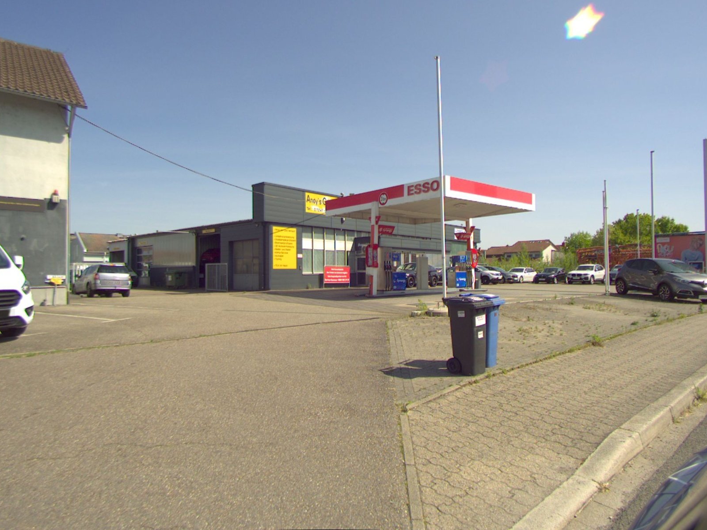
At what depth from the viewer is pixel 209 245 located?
129 ft

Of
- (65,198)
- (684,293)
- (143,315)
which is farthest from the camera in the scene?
(684,293)

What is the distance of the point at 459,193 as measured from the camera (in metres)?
18.0

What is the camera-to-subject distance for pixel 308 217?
90.7ft

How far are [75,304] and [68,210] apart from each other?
3.11 m

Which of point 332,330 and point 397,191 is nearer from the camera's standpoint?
point 332,330

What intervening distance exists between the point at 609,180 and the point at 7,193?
2243 cm

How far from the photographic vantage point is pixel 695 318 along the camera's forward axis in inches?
453

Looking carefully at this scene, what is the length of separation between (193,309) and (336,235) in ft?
57.1

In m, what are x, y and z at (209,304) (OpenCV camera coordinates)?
(-5.08, 1.34, 15.23)

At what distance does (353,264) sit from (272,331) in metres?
22.7

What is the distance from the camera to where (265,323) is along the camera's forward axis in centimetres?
1021

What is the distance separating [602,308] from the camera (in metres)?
13.0

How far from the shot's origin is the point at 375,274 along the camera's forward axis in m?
20.2

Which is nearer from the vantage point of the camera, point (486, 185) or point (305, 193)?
point (486, 185)

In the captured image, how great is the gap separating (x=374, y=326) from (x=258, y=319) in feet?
9.92

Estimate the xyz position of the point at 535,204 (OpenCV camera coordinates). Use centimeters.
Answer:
(897, -287, 2218)

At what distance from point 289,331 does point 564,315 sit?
687 cm

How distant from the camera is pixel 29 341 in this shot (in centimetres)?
759

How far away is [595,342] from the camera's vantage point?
770 cm

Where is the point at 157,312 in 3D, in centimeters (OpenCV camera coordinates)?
(-553, 130, 1209)

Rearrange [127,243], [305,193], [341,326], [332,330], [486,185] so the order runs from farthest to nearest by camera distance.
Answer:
1. [127,243]
2. [305,193]
3. [486,185]
4. [341,326]
5. [332,330]

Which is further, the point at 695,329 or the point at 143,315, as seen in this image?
the point at 143,315
